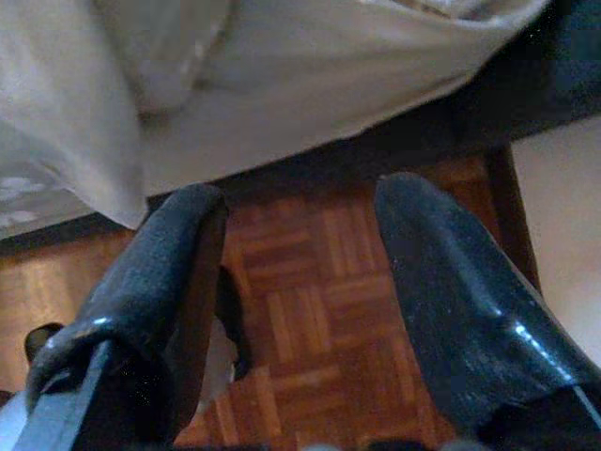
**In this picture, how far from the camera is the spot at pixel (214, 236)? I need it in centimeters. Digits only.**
8.3

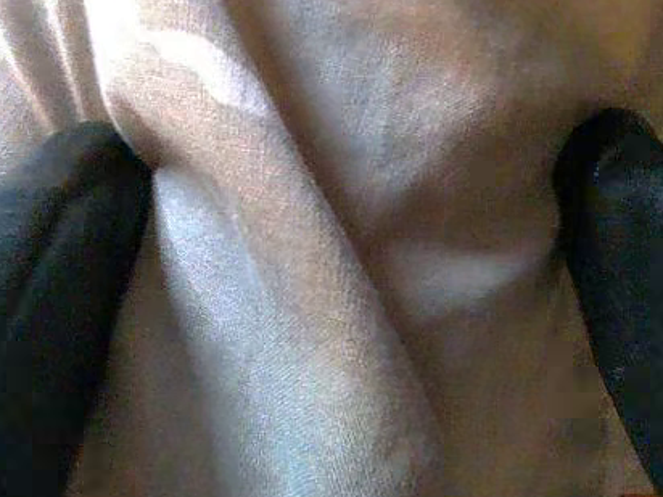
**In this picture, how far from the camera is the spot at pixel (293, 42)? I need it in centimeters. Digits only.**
7.4

